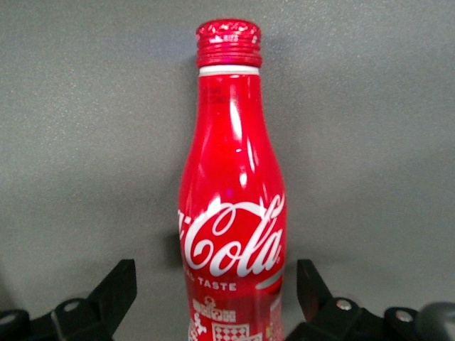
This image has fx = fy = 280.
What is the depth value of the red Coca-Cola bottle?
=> 10.4 cm
